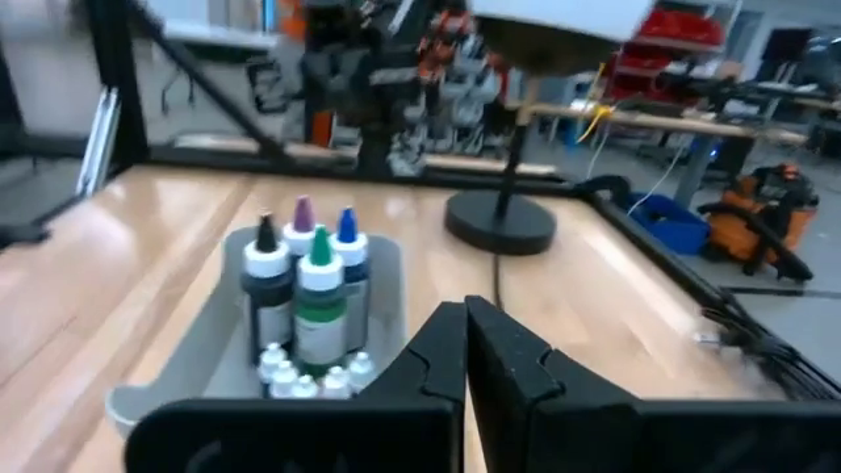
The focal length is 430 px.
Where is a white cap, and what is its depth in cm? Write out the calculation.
Location: (267, 264)
Endpoints: (243, 260), (288, 260)
Apparent size = 288 − 243 = 45 px
Physical size ≈ 2.8 cm
Distance = focal length × physical size / apparent size = 430 × 2.8 / 45 = 26.8 cm
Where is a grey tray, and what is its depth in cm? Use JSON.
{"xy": [208, 372], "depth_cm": 29.3}
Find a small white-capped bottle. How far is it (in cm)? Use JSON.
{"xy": [284, 380], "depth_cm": 26.0}
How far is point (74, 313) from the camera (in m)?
0.346
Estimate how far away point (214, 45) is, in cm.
316.5
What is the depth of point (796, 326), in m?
2.050
